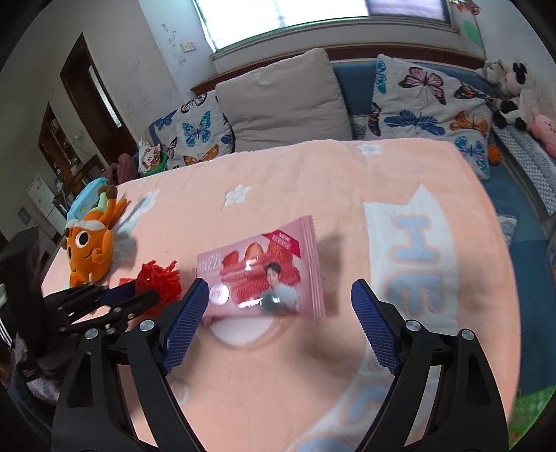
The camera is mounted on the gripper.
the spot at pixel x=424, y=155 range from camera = 0.246 m
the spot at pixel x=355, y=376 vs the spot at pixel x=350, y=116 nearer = the spot at pixel x=355, y=376
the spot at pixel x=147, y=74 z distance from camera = 1.053 m
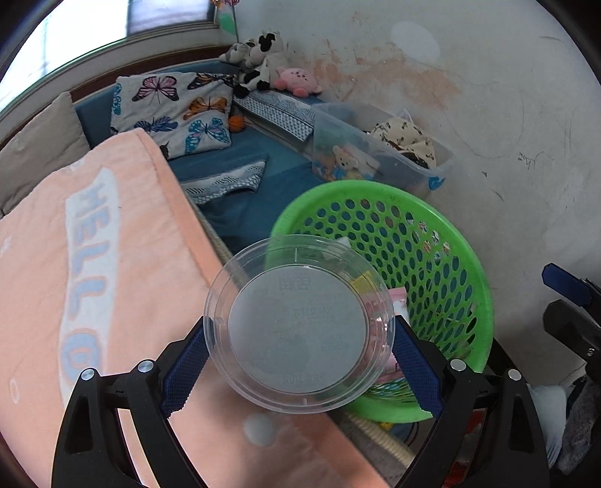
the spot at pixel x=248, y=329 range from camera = 0.106 m
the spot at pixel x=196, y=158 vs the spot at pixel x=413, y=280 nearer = the spot at pixel x=413, y=280
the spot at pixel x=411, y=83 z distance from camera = 0.573 m
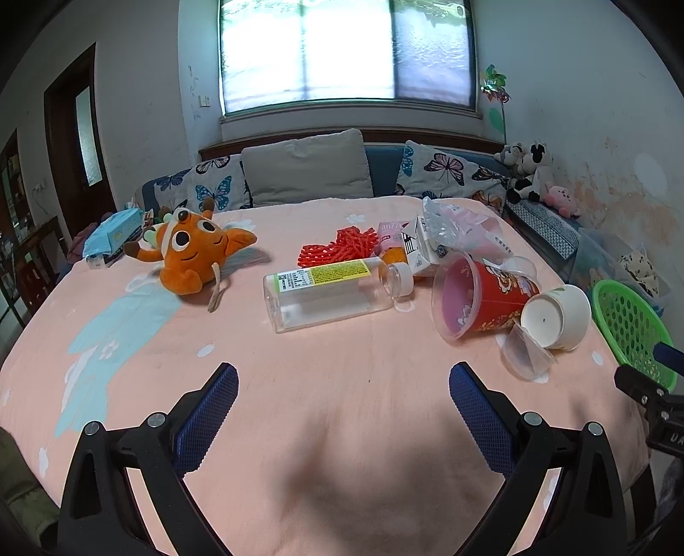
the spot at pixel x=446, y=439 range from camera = 0.175 m
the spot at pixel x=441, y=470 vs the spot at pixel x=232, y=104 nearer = the spot at pixel x=441, y=470
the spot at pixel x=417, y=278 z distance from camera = 0.339 m
